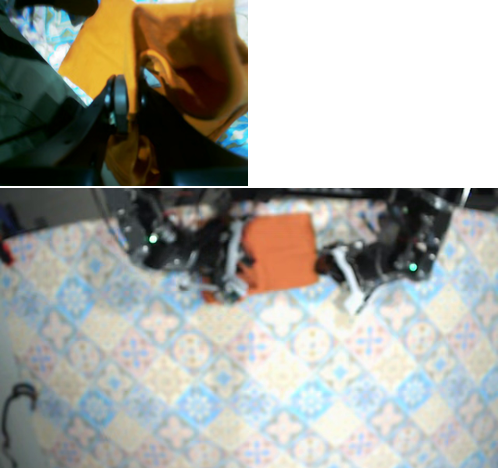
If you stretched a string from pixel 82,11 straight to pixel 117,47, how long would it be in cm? 6.9 cm.
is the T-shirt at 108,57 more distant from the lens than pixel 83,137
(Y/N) Y.
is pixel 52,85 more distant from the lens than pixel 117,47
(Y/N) Y.
